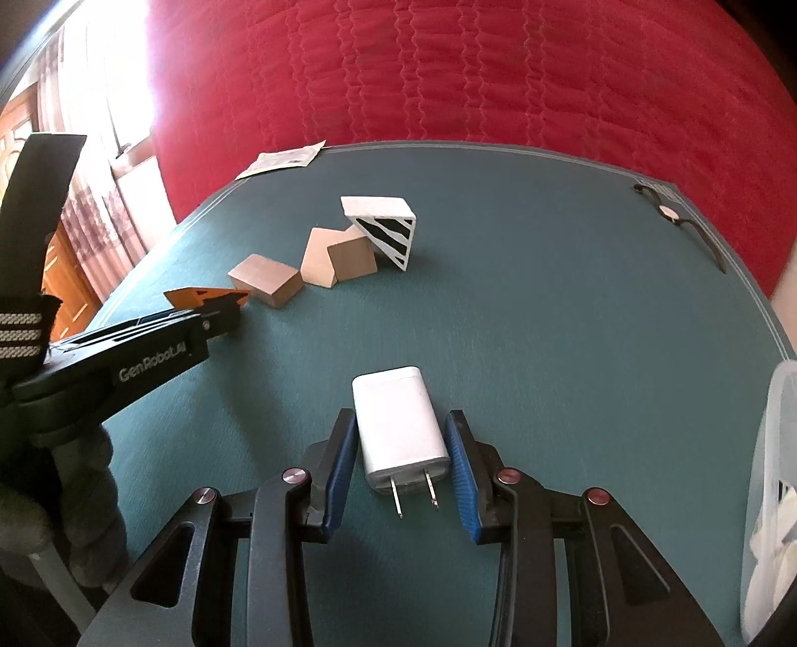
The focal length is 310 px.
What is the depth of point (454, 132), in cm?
41.6
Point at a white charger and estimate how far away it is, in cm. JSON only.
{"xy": [405, 452], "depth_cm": 10.1}
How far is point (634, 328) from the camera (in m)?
0.154
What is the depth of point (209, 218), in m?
0.326
